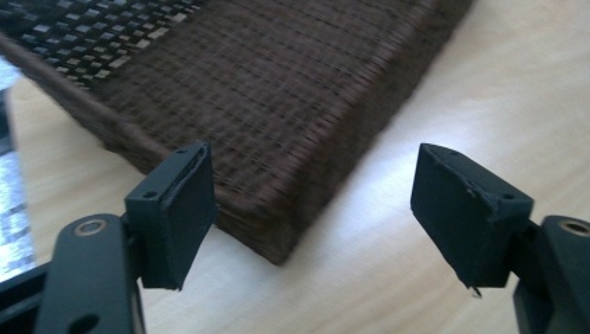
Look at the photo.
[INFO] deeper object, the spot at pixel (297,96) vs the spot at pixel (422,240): spot at pixel (297,96)
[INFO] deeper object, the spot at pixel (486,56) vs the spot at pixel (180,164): spot at pixel (486,56)
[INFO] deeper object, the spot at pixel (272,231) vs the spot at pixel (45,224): spot at pixel (45,224)
